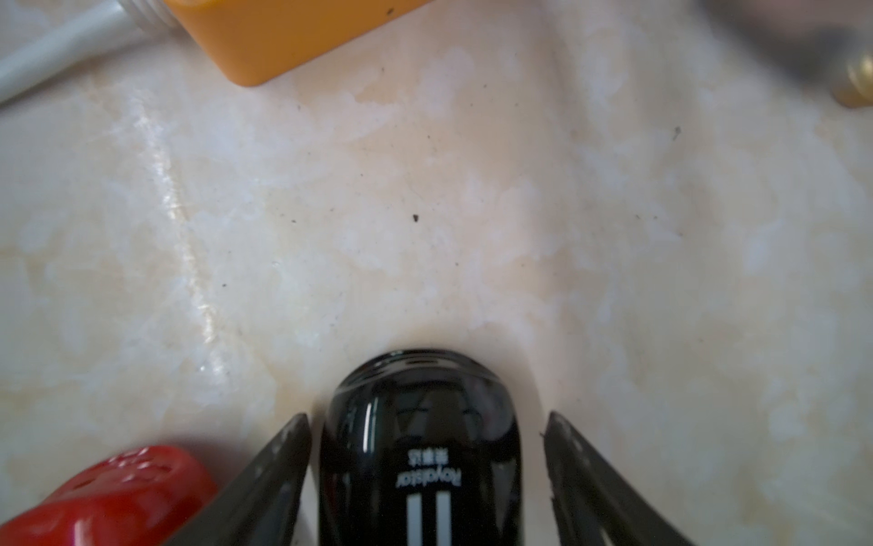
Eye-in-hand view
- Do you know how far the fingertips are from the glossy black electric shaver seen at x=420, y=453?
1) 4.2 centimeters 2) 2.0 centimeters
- 2
